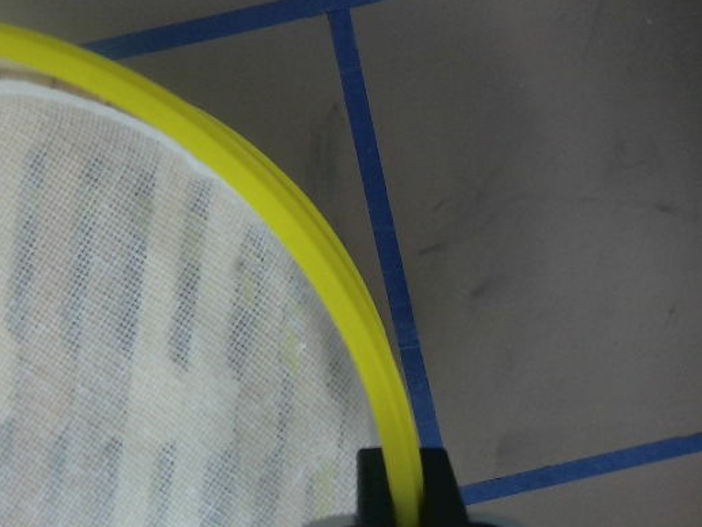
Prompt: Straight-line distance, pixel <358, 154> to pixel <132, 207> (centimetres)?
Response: 13.9

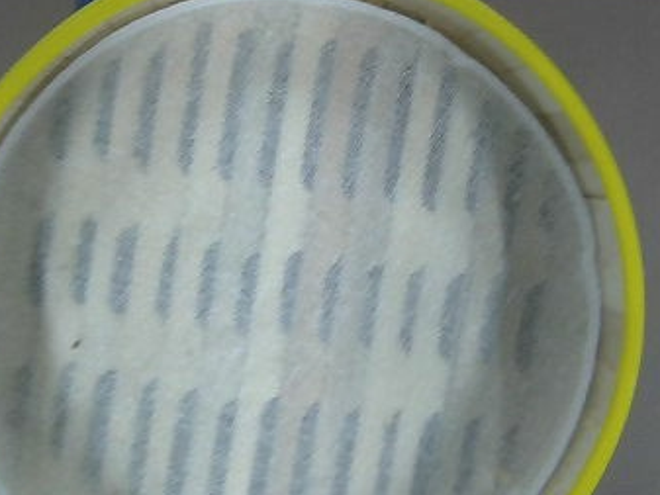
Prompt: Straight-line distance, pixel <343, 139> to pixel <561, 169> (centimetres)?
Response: 7.5

